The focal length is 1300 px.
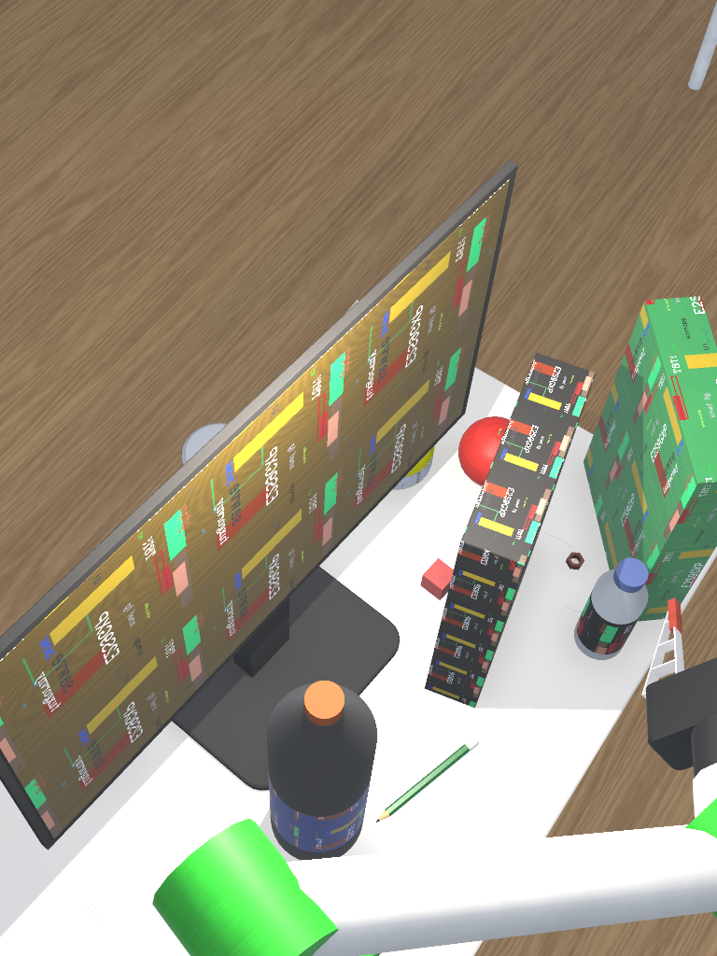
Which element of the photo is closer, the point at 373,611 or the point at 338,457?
the point at 338,457

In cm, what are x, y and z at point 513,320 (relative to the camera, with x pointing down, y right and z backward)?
(-29.0, 28.6, -239.2)

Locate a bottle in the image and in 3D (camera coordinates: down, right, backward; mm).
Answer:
[319, 769], at (224, -30, -996)

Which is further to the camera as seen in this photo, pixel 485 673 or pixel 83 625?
pixel 485 673

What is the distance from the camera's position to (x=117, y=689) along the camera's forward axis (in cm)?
97.3

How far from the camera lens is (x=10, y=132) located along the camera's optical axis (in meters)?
2.570

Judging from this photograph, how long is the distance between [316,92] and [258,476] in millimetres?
1889

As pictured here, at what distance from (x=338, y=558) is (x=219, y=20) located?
1768 millimetres

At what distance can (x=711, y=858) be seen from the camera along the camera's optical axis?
0.920 m

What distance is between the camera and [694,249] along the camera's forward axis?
249.8 centimetres

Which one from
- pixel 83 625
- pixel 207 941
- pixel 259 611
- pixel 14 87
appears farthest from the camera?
pixel 14 87

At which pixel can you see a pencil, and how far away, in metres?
(428,779), 1.245 metres

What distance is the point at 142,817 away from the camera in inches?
48.12

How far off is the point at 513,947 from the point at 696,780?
3.049ft

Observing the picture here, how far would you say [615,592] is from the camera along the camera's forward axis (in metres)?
1.220

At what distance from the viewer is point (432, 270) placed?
3.227 ft

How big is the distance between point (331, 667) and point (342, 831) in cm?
20.2

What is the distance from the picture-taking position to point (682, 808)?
1.945 metres

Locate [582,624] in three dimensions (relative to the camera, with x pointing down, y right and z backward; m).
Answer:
(0.146, 0.224, -1.299)
